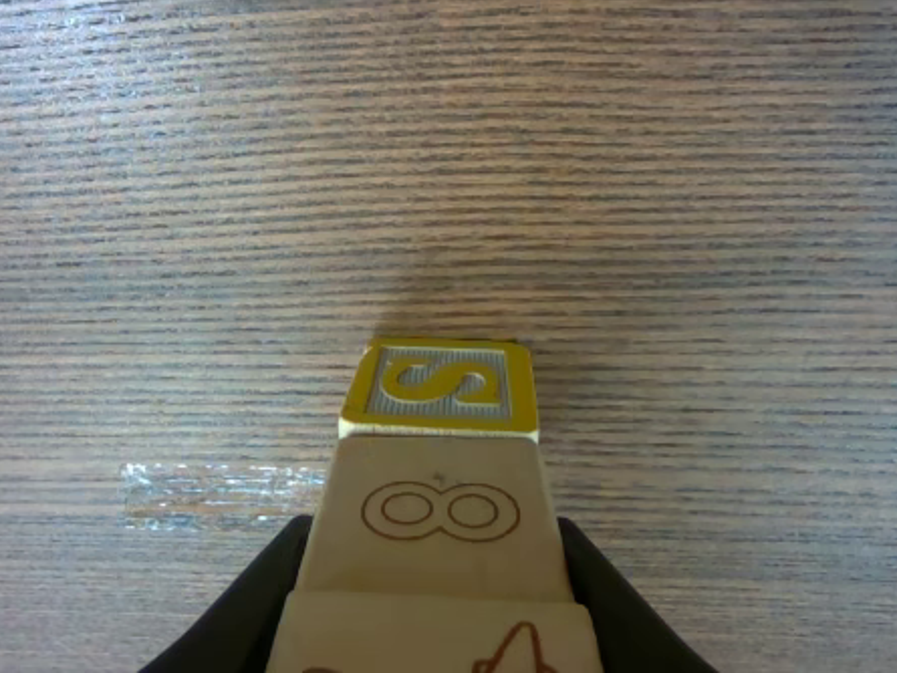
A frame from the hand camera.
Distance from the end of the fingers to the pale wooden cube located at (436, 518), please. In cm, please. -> The gap is 1.7 cm.
